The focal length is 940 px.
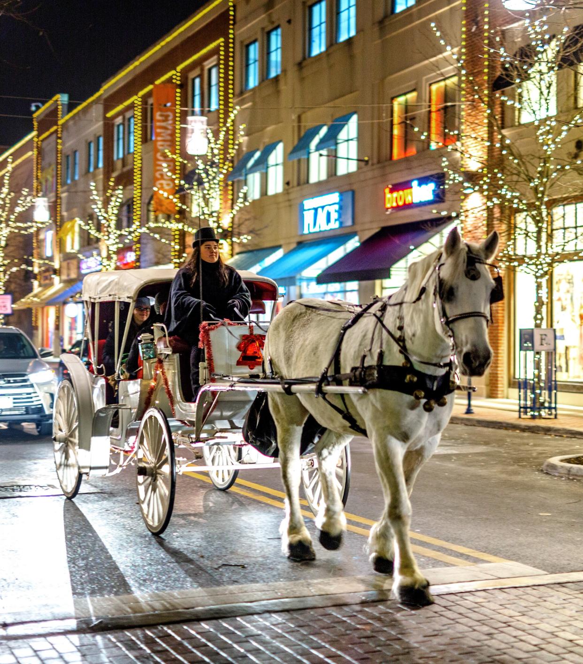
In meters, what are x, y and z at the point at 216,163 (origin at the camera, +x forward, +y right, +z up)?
(32.31, -2.60, 5.83)

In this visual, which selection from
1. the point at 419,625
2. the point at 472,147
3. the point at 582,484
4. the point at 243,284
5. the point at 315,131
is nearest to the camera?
the point at 419,625

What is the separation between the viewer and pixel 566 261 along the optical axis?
59.5 ft

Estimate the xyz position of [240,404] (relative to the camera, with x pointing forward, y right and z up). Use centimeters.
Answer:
(828, -45, -65)

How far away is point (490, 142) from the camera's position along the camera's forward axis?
19281 mm

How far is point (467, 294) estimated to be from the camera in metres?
5.22

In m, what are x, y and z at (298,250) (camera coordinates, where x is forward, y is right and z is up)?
(28.23, 0.22, 2.47)

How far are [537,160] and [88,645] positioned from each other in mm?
17361

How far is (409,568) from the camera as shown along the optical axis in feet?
17.9

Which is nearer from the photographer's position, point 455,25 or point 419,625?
point 419,625

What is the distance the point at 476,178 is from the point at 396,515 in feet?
51.8

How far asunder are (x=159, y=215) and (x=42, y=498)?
2927 cm

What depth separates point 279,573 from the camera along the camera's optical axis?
635cm

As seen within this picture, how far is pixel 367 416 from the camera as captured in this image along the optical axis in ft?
19.1

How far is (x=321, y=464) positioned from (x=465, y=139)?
16316 millimetres

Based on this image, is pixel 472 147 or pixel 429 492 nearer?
pixel 429 492

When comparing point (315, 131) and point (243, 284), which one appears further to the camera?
point (315, 131)

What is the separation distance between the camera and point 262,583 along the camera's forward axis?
19.5 feet

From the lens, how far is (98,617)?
524 cm

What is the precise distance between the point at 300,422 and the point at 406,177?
17.6 metres

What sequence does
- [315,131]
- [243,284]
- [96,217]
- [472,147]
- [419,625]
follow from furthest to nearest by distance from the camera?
[96,217]
[315,131]
[472,147]
[243,284]
[419,625]

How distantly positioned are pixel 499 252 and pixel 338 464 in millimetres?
12807

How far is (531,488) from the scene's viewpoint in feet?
33.0
